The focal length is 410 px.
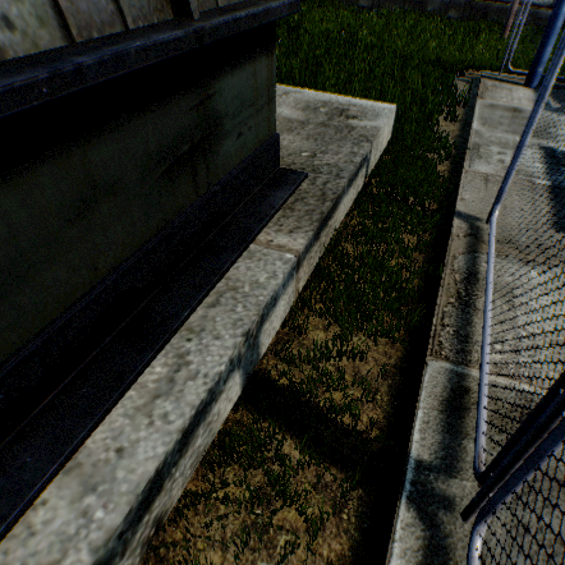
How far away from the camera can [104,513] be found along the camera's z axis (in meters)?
1.85

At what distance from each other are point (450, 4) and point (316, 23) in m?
7.36

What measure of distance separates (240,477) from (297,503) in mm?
438

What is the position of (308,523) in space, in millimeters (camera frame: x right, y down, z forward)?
(167, 1530, 2420)

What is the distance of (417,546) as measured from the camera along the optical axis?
2.15 metres

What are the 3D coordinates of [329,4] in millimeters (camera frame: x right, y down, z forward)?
(1895, -10632, 17201)

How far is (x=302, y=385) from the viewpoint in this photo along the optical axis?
3.15 m

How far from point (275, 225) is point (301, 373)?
140 cm

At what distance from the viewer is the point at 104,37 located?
88.9 inches

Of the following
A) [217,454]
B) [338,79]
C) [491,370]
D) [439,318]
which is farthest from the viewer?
[338,79]

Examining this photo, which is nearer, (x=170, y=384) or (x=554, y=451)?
(x=554, y=451)

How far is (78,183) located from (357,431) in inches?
89.6

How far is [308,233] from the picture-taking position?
379 cm

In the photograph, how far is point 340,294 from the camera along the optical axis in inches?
161

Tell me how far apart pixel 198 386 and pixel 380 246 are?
283 centimetres

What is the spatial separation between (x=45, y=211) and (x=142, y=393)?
1.07m

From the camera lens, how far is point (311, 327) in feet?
12.4

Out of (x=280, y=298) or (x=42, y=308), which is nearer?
(x=42, y=308)

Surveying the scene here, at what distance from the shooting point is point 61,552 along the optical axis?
172 cm

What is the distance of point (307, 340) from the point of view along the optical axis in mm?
3665

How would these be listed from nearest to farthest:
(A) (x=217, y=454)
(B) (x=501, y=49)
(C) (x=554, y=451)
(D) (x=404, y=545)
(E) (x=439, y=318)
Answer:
(C) (x=554, y=451), (D) (x=404, y=545), (A) (x=217, y=454), (E) (x=439, y=318), (B) (x=501, y=49)

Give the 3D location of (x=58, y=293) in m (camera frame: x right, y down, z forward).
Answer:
(-1.20, 0.08, 2.29)

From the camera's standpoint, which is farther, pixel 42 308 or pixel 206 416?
pixel 206 416
